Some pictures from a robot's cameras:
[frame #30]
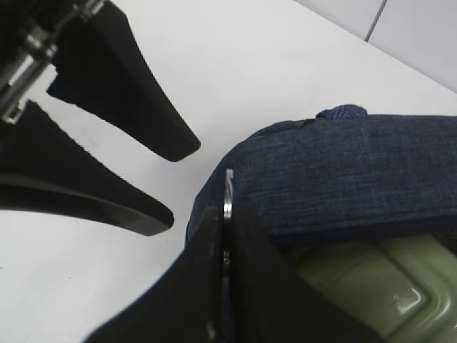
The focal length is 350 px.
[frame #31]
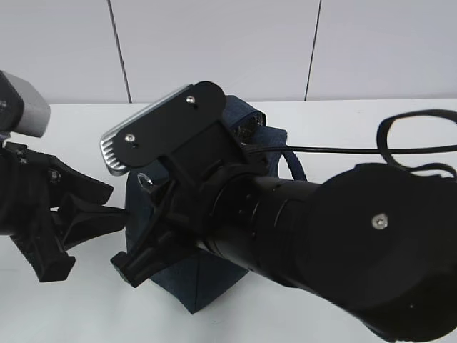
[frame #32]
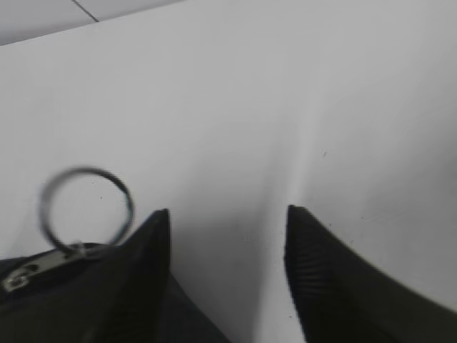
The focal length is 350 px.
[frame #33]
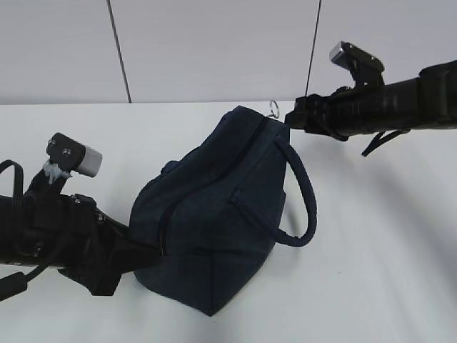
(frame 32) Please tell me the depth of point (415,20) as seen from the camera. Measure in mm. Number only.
258

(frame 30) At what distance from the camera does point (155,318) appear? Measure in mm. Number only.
63

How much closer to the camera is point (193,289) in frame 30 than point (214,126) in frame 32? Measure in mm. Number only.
242

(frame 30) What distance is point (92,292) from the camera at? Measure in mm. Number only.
314

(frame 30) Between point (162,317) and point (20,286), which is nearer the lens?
point (162,317)

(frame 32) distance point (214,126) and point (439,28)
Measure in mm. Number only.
186

